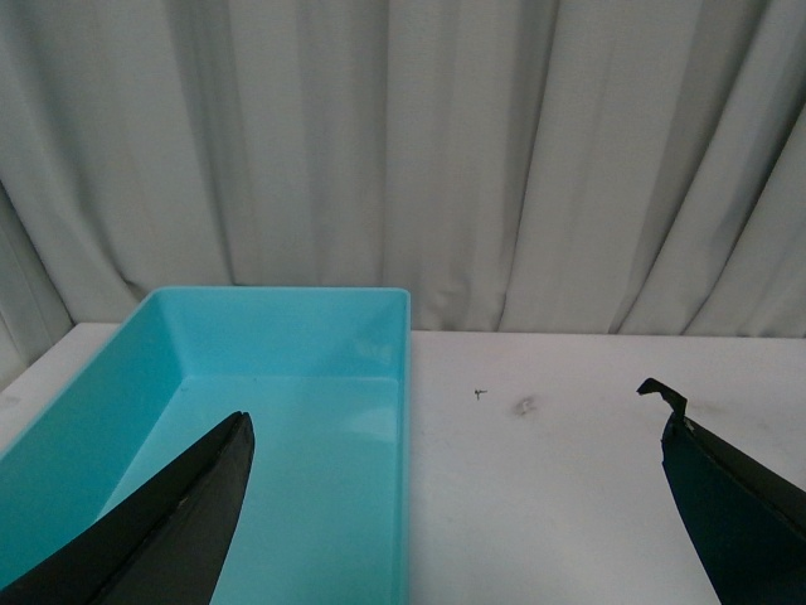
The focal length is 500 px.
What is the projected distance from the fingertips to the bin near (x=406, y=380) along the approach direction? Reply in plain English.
The fingertips would draw even with the bin near (x=406, y=380) after a forward move of 22.4 cm.
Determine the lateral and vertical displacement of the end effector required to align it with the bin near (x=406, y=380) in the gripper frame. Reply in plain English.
Aligning the claw with the bin near (x=406, y=380) in the gripper's own frame takes 0.6 cm to the left and 16.5 cm down.
